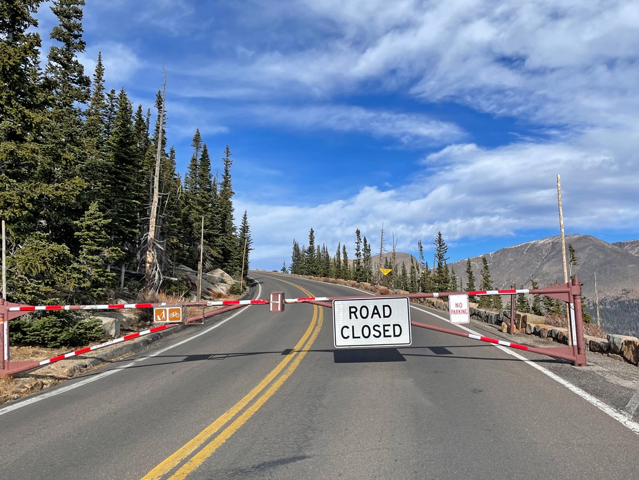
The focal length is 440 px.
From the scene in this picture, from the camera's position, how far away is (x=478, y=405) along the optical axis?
5.56m

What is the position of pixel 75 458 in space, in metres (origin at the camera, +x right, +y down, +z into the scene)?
(-2.35, 2.11, 4.31)

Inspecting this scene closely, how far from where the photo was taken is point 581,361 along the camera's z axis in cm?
784

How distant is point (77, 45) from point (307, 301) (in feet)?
103

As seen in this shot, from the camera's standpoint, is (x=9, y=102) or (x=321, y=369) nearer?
(x=321, y=369)

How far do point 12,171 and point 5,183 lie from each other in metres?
0.86

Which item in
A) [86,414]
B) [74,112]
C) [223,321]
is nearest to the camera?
[86,414]

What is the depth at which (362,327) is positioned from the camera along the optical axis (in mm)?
8741

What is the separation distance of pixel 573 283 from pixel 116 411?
7.96 meters

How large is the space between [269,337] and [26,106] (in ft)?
32.3

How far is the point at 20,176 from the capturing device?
1282cm

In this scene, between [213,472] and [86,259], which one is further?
[86,259]

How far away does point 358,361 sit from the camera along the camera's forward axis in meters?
8.87

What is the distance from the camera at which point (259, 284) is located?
5781 cm

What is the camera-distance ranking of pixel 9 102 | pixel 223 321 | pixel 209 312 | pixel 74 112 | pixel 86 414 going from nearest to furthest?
pixel 86 414 → pixel 9 102 → pixel 223 321 → pixel 209 312 → pixel 74 112

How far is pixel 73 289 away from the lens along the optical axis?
15.6m

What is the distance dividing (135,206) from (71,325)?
21914 millimetres

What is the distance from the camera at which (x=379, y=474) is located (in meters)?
3.69

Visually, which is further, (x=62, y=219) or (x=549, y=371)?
(x=62, y=219)

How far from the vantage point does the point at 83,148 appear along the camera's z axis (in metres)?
22.7

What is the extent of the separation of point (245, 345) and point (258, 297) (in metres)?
27.3

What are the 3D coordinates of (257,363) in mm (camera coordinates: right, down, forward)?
(-1267, 2523, 8972)

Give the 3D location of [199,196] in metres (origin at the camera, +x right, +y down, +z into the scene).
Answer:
(-15.24, -5.52, 56.29)
